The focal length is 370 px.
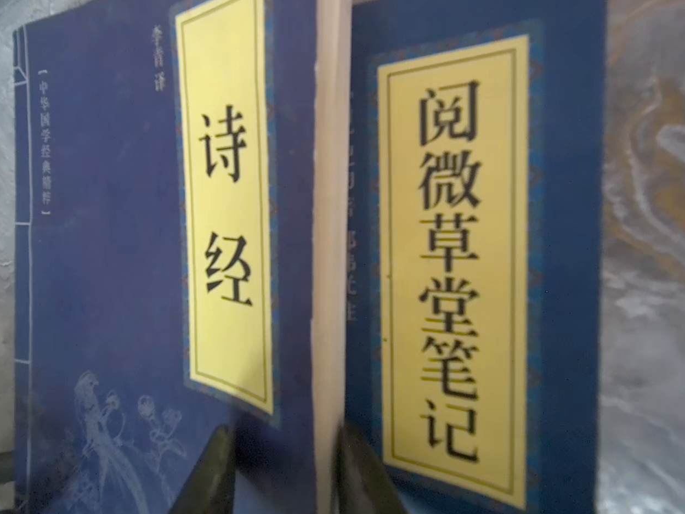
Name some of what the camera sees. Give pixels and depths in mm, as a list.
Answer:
- top book (124, 253): 110 mm

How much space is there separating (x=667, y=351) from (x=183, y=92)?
4.97 inches

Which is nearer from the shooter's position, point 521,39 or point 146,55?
point 521,39

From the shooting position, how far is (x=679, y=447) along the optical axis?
0.09m

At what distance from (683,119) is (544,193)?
0.03m

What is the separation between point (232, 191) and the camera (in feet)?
0.30

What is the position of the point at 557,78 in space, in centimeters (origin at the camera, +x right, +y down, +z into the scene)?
(4.1, -3.3, 7.7)

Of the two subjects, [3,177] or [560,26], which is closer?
[560,26]

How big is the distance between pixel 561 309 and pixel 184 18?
113mm

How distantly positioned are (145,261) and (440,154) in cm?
8.8

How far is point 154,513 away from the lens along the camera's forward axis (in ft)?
0.36

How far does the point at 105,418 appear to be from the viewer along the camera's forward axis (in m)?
0.12

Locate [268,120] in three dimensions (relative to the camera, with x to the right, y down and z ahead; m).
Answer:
(-0.018, -0.031, 0.086)

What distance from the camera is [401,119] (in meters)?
0.09

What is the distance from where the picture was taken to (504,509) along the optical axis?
8.6 centimetres

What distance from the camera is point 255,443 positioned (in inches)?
3.67

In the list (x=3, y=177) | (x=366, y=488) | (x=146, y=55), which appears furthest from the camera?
(x=3, y=177)

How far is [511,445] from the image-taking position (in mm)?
85
